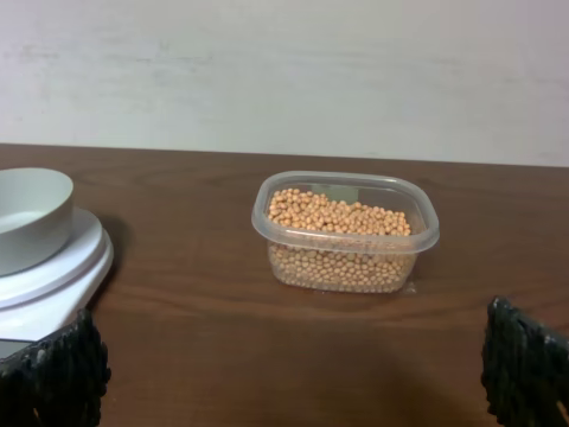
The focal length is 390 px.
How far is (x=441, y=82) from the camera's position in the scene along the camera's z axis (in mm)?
562

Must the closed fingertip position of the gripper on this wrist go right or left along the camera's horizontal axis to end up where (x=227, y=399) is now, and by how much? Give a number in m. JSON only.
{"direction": "left", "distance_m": 0.040}

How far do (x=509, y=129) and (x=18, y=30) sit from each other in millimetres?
748

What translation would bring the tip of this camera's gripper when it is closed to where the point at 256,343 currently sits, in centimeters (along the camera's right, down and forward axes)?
(-2.2, 6.9, 21.2)

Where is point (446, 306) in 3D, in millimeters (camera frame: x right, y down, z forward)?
(147, 84, 347)

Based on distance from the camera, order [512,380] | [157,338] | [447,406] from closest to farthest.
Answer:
[512,380]
[447,406]
[157,338]

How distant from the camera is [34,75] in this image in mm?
581

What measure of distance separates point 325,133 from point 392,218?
0.277 meters

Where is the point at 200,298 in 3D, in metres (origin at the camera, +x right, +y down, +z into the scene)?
(-0.075, 0.076, 0.346)

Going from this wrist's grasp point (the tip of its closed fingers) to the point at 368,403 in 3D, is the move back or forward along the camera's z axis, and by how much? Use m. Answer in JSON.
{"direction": "forward", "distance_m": 0.171}

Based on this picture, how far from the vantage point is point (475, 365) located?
29.4 centimetres

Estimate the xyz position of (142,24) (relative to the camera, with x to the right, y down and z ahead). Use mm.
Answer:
(-201, -268, 539)

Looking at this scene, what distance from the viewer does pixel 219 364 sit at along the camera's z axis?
0.948 ft

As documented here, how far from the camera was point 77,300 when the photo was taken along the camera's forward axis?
1.015 ft

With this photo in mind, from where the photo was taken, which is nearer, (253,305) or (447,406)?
(447,406)

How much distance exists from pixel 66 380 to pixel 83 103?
62.0cm

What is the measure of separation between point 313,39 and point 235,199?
254mm

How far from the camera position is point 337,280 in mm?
345

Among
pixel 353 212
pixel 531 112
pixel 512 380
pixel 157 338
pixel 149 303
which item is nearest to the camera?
pixel 512 380

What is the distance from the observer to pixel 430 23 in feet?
1.720

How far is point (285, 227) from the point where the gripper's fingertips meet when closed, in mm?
221

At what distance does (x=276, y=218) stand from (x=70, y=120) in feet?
1.508

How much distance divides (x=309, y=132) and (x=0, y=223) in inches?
16.58

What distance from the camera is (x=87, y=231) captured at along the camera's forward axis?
0.361 meters

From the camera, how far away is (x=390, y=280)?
0.341 metres
